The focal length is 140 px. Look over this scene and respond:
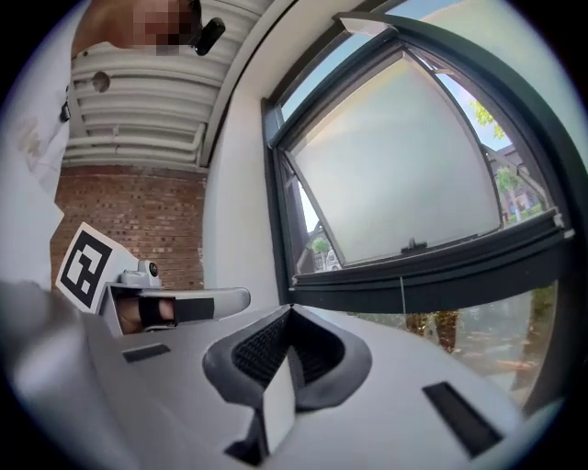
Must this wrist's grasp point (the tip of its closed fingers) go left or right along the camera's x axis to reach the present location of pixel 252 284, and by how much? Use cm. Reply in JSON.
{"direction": "left", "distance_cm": 15.2}

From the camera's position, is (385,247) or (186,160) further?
(186,160)

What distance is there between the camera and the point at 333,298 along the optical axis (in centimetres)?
40.5

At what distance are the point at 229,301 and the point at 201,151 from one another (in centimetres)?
195.2

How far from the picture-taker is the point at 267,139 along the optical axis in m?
0.755

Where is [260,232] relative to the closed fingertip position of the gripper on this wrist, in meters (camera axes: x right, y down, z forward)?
(-0.137, -0.070, 0.492)

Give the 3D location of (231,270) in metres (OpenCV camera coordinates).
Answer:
(-0.224, 0.124, 0.477)

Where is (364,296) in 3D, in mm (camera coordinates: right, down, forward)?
(188, 160, 328)

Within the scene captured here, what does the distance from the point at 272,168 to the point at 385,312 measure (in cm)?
77.3

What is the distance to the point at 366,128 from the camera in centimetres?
47.0

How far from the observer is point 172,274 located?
3.575 feet

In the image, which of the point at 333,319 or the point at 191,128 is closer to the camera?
the point at 333,319

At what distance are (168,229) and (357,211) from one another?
1706 mm

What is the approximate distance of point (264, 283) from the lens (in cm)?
54.4

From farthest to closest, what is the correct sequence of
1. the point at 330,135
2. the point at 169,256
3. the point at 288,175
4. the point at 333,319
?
the point at 169,256
the point at 288,175
the point at 330,135
the point at 333,319

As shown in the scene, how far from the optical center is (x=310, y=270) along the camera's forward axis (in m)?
0.646

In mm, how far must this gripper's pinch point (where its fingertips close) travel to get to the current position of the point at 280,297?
497

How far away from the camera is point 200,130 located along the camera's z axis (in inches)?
46.65

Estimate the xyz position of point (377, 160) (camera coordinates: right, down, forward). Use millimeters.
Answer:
(358, -327, 497)

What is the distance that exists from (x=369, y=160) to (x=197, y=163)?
176.4cm

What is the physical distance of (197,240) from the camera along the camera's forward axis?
1.333m

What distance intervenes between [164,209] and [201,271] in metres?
0.793

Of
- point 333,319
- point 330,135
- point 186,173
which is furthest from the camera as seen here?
point 186,173

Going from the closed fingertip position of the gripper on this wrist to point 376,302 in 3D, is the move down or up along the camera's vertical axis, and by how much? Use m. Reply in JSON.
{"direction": "down", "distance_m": 0.114}

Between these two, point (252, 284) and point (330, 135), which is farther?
point (330, 135)

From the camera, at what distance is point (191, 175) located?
144.4cm

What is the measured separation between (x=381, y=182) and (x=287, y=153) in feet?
1.732
